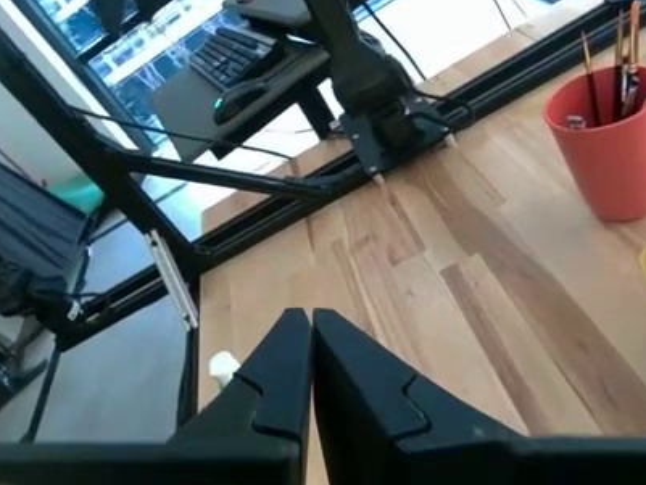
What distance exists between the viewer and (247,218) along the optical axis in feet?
2.648

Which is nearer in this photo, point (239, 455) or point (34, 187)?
point (239, 455)

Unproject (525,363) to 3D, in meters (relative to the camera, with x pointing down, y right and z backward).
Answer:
(0.100, 0.167, -0.454)

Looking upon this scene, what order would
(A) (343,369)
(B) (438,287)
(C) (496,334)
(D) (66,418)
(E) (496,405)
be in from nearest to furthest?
(A) (343,369) → (E) (496,405) → (C) (496,334) → (B) (438,287) → (D) (66,418)

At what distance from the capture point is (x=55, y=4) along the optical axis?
3180 mm

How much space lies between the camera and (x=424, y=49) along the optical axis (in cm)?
282.0

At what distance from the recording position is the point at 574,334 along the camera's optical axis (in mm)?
452

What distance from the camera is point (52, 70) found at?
326.0 centimetres

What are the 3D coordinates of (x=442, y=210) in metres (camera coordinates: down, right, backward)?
(-0.038, 0.139, -0.636)

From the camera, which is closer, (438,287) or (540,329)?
(540,329)

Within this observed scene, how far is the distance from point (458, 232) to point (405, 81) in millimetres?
226

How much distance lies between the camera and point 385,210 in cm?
68.9

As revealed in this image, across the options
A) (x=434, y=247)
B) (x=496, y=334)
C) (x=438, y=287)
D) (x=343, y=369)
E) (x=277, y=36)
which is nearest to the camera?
(x=343, y=369)

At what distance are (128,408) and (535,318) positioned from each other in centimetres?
188.0

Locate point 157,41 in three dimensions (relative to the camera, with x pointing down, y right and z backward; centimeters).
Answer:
(-136.4, -112.4, -341.3)

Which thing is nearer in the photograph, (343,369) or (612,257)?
(343,369)

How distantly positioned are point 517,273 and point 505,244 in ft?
0.142

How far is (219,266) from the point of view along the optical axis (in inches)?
31.07

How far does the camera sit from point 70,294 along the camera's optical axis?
32.45 inches

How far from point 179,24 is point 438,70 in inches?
118.62

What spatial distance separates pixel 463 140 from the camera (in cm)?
71.0

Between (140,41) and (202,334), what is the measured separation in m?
3.258

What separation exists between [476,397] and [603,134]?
23.3 centimetres
